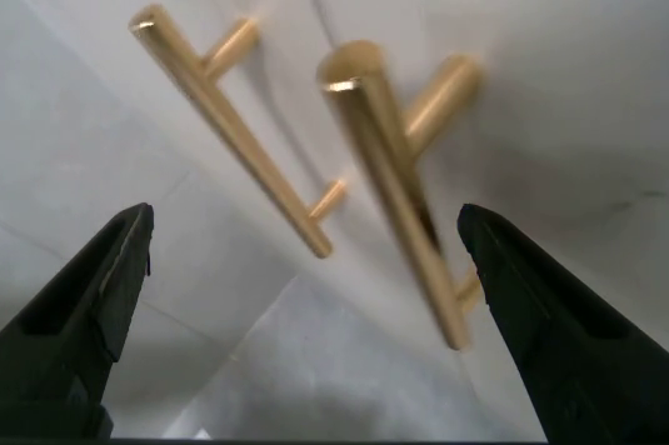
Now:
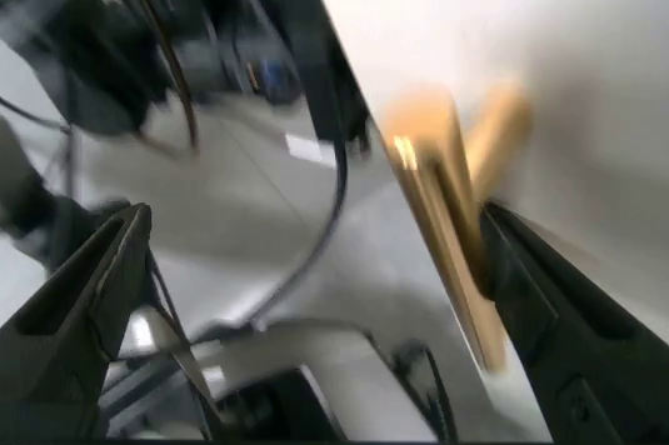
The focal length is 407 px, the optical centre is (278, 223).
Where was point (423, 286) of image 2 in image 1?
[342, 386]
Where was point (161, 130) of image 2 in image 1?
[23, 293]
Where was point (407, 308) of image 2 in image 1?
[330, 413]
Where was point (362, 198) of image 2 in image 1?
[267, 301]
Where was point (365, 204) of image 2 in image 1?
[271, 305]
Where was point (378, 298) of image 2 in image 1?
[300, 406]
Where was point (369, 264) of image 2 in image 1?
[285, 370]
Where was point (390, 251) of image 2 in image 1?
[303, 353]
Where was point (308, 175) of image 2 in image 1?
[202, 295]
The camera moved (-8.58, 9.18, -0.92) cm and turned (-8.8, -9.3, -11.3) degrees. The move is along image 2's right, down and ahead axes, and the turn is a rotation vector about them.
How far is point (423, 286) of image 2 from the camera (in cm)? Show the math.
Same point in image 1: (342, 386)
Lens distortion: small
Without the rotation = (342, 386) rotated by (8.8, 9.3, 11.3) degrees = (380, 337)
Shift in y = 337 - 286 = 51 px
Pixels from centre = 337 - 223 = 114 px
Depth = (focal length · move down - pixels from centre · move ahead) / shift = (407 · 9.18 - 114 · (-0.92)) / 51 = (3736.26 - (-104.88)) / 51 = 3841.14 / 51 = 75.3 cm
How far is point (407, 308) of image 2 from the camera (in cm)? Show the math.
Same point in image 1: (330, 413)
Lens distortion: small
Without the rotation = (330, 413) rotated by (8.8, 9.3, 11.3) degrees = (362, 358)
Shift in y = 358 - 308 = 50 px
Pixels from centre = 358 - 223 = 135 px
Depth = (focal length · move down - pixels from centre · move ahead) / shift = (407 · 9.18 - 135 · (-0.92)) / 50 = (3736.26 - (-124.2)) / 50 = 3860.46 / 50 = 77.2 cm
